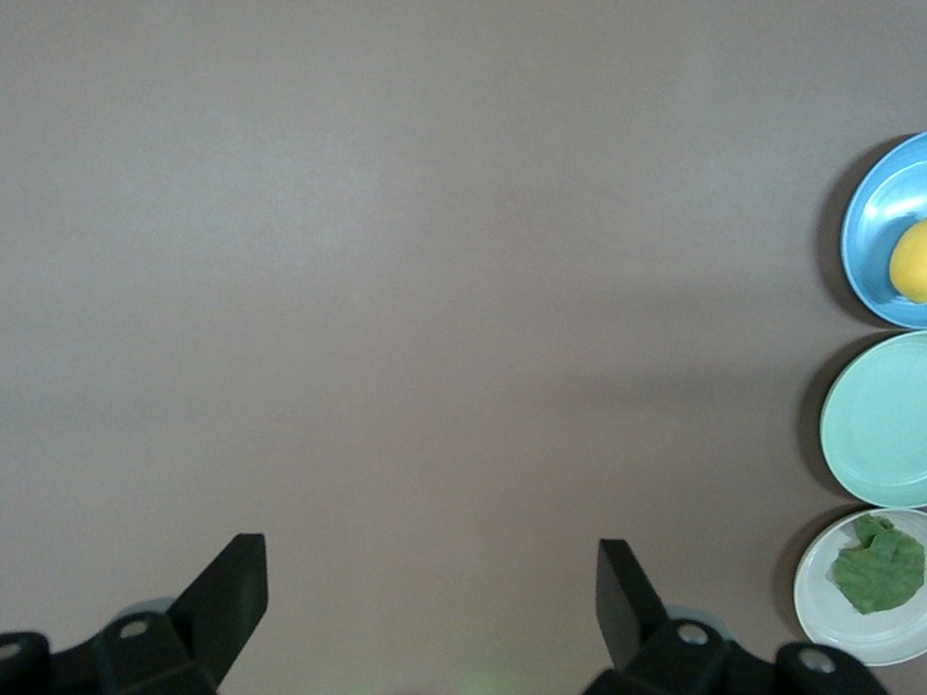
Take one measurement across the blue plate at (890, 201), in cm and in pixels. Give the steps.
Physical size ≈ 16.0 cm
Opposite edges: (884, 157), (884, 317)
Apparent size = 317 - 157 = 160 px
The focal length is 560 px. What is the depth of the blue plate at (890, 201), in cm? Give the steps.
Depth = focal length * physical size / apparent size = 560 * 16.0 / 160 = 56.0 cm
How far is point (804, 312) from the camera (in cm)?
59.3
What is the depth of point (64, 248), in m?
0.582
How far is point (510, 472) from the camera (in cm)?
62.7
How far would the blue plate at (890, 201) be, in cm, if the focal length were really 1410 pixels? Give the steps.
Depth = focal length * physical size / apparent size = 1410 * 16.0 / 160 = 141.0 cm
